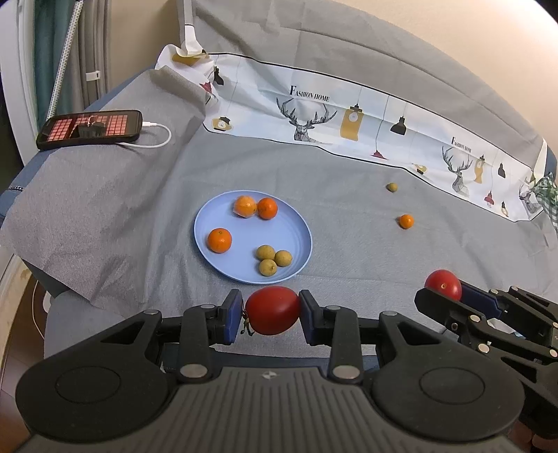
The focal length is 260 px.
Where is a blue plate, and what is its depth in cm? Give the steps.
Position in the image: (287, 231)
Opposite edges: (199, 210), (306, 264)
Apparent span = sqrt((306 - 199)**2 + (264 - 210)**2) = 120 px
Real span ~ 19.6 cm
Distance = focal length * real span / apparent span = 260 * 19.6 / 120 = 42.5 cm
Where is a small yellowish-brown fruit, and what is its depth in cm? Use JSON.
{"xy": [268, 268], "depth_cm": 38.6}
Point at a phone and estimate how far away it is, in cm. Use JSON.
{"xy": [111, 126], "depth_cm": 28.8}
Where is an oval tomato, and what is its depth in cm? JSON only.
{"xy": [274, 307], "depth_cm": 13.2}
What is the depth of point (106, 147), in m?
0.279
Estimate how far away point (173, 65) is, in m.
0.491
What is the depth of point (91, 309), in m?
0.224
